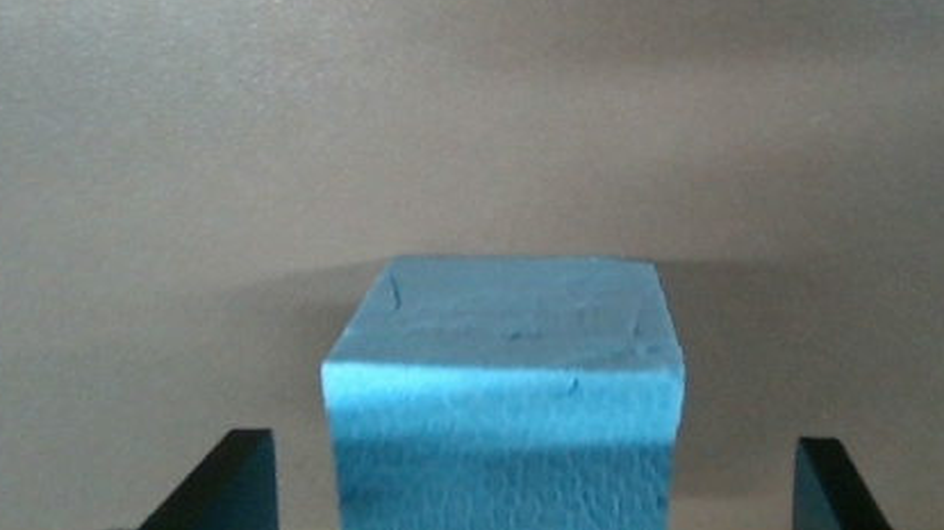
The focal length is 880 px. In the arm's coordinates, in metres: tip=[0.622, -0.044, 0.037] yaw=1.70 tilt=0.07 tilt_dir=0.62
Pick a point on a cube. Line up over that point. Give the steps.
Cube: at (506, 499)
Going straight down, the gripper lands at: (536, 488)
Error right in the image ≈ -0.003 m
Error up in the image ≈ 0.014 m
Image right, in the arm's axes = (cos(yaw), sin(yaw)) = (cos(1.70), sin(1.70)) = (-0.129, 0.992)
Image up, in the arm's axes = (-sin(yaw), cos(yaw)) = (-0.992, -0.129)
Move = error right · image right + error up · image up = -0.003 · (-0.129, 0.992) + 0.014 · (-0.992, -0.129) = (-0.014, -0.005) m
Target = tip + move = (0.622, -0.044) + (-0.014, -0.005) = (0.608, -0.049) m
Length of the move = √((-0.014)² + (-0.005)²) = 0.015 m
Lined up already (within 0.02 m)? 0.015 < 0.02, so yes
